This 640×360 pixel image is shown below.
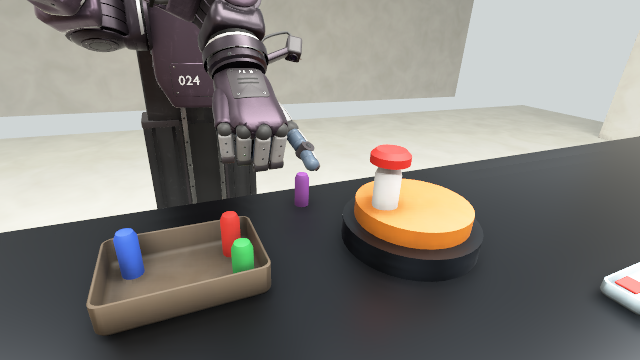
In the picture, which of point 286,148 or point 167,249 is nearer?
point 167,249

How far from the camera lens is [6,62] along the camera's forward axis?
160.35 inches

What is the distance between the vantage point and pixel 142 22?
1.809 feet

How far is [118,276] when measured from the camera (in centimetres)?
35.7

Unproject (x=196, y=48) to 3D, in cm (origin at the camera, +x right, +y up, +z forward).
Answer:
(-22.1, 23.5, 59.5)

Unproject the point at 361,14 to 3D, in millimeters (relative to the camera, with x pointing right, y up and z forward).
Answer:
(710, 2830, 5696)

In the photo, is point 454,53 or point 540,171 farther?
point 454,53

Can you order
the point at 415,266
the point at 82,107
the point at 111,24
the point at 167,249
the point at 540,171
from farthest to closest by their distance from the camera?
1. the point at 82,107
2. the point at 540,171
3. the point at 111,24
4. the point at 167,249
5. the point at 415,266

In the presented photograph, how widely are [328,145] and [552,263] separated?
3.333 metres

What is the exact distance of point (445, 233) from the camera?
36.8cm

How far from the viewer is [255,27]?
0.335 m

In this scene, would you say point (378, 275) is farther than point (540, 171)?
No

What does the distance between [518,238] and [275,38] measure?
5.420 meters

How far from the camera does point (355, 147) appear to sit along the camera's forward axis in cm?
367.9

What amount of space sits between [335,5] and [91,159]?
14.092 ft

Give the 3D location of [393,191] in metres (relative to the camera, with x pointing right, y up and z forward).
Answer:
(0.086, -0.014, 0.391)

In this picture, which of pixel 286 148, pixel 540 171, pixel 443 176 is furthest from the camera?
pixel 286 148

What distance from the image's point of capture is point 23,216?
6.905 ft

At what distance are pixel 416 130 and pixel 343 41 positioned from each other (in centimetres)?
232.6

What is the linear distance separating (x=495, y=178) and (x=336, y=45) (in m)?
5.559

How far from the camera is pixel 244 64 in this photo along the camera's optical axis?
0.325 metres

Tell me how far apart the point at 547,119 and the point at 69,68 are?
23.290 ft

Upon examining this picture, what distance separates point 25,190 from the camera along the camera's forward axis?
2429 millimetres
